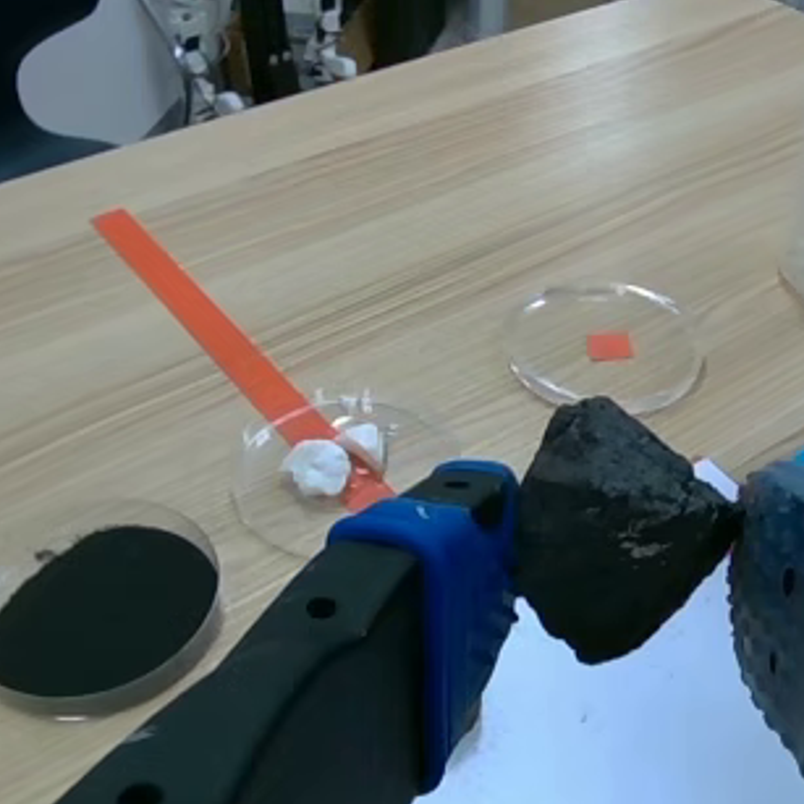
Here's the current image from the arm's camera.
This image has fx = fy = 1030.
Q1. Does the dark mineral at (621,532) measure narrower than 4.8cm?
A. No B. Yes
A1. B

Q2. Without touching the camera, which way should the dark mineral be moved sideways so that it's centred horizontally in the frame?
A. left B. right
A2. A

